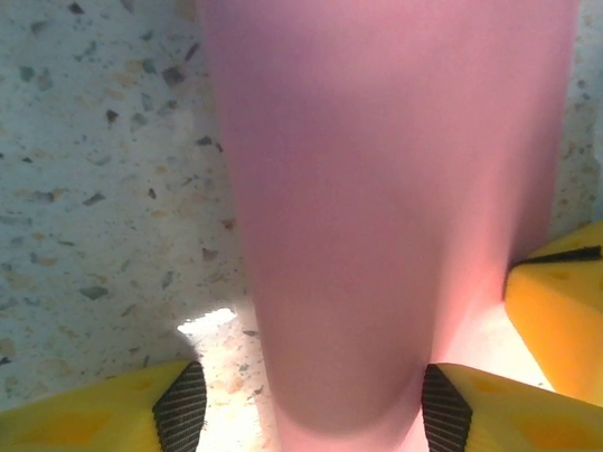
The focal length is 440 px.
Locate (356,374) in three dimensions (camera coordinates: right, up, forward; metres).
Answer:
(0.013, -0.036, 0.107)

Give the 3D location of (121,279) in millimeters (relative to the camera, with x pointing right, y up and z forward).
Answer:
(-33, -10, 80)

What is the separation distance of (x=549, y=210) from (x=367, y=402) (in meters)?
0.070

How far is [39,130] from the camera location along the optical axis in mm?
66

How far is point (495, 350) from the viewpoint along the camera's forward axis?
0.414 ft

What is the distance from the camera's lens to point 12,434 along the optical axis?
62mm

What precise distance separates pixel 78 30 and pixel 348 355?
0.084m

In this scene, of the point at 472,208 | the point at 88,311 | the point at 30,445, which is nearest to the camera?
the point at 30,445

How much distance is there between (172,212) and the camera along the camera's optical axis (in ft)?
0.257

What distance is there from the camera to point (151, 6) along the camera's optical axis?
6.6cm

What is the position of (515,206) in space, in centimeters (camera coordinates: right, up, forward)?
(5.4, 0.5, 10.8)

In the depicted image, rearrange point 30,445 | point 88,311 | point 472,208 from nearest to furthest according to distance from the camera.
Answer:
point 30,445 → point 88,311 → point 472,208

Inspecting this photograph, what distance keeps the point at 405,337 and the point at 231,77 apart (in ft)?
0.241

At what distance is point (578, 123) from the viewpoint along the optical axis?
10.7 centimetres

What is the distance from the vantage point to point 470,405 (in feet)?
0.230

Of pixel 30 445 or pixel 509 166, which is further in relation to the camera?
pixel 509 166

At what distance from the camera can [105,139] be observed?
0.230 ft

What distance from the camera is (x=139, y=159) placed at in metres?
0.073

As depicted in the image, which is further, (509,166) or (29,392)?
(509,166)

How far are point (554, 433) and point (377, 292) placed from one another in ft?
0.142

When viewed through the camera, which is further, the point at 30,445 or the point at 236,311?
the point at 236,311

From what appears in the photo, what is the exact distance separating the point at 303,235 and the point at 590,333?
6.2cm

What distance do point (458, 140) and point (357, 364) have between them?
0.057 meters
